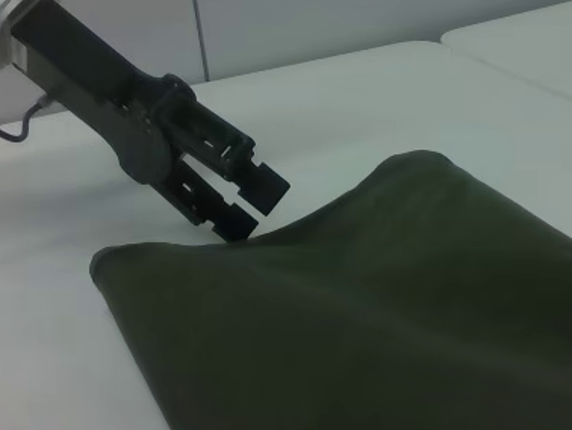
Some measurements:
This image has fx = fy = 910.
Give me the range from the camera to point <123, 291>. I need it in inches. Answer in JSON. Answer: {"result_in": 17.6}
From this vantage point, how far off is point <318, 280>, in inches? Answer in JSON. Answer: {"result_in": 17.2}
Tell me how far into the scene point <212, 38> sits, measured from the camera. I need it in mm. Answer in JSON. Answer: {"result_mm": 767}
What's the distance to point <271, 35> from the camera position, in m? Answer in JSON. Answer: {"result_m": 0.784}
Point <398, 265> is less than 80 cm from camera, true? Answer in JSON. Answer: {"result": true}
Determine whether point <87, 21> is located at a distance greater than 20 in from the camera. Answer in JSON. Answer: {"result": true}
